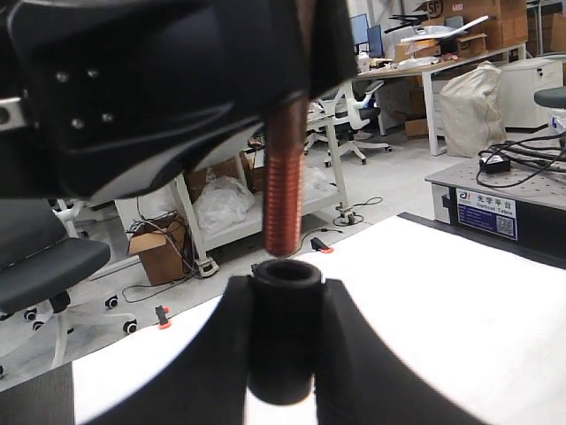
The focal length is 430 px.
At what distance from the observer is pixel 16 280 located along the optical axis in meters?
1.910

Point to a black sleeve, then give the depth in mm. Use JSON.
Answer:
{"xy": [285, 346], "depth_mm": 107}

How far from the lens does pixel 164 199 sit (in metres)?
2.755

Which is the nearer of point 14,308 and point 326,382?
point 326,382

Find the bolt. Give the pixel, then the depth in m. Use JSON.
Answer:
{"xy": [285, 177], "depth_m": 0.101}

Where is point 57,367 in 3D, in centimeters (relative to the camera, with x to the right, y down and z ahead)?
(-33.3, 25.6, 63.2)

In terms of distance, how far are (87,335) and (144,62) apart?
243.8 cm

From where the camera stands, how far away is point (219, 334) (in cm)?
9.1

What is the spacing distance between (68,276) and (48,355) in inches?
20.29

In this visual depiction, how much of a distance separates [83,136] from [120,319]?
237.8 centimetres

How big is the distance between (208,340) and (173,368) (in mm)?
11

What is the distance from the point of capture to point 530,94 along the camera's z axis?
3.770 meters

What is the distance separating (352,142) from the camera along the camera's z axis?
4623mm

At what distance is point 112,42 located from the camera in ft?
0.324

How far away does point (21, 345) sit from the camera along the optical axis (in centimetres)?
227.0

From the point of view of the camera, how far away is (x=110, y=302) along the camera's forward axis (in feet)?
8.284

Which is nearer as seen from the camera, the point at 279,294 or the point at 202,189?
the point at 279,294

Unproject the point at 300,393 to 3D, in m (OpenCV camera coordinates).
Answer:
(0.004, 0.051, 0.110)

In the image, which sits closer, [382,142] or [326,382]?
[326,382]
